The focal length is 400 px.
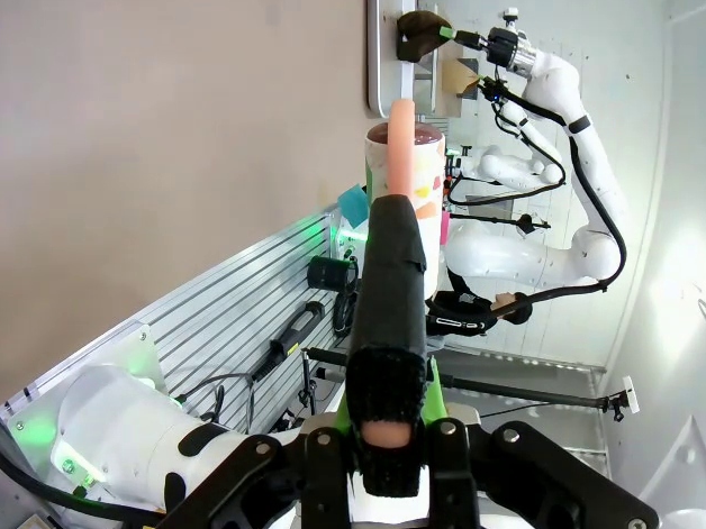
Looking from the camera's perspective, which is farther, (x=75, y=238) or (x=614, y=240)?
(x=614, y=240)

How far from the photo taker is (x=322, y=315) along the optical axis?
99.9 centimetres

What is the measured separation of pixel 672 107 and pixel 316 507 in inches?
169.94

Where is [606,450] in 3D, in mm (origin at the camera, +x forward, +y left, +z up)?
(3227, -2557, -1859)

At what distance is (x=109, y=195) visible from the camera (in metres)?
0.27

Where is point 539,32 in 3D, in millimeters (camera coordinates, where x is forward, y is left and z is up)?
(3137, -1739, 2233)

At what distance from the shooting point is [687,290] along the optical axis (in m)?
2.45

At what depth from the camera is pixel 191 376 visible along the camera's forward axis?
0.59m

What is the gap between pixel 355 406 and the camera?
9.5 centimetres

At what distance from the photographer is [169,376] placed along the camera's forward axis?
0.54 meters

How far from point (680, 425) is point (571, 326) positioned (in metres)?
1.91

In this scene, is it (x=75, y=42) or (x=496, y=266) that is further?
(x=496, y=266)

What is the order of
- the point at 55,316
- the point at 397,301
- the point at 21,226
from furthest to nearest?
the point at 55,316
the point at 21,226
the point at 397,301

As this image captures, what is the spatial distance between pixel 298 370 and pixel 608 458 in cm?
384.2

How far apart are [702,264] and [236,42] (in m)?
3.34

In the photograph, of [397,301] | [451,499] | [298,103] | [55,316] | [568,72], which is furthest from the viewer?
[568,72]

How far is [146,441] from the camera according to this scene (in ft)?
1.13

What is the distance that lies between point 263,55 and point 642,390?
3.98m

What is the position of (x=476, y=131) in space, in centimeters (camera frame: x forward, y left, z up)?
(335.7, -108.0, 118.3)

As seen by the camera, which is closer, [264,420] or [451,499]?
[451,499]

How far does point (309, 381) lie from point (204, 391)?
0.26m

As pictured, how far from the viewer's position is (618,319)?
12.138 ft

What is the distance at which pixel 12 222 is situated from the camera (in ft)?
0.63
